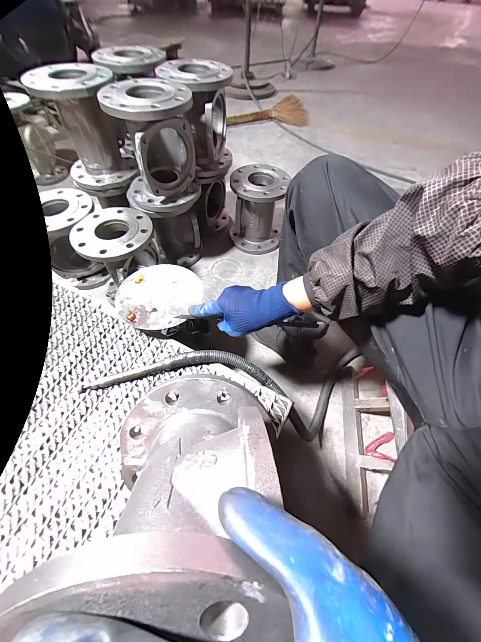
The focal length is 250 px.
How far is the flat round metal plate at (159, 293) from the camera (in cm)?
49.5
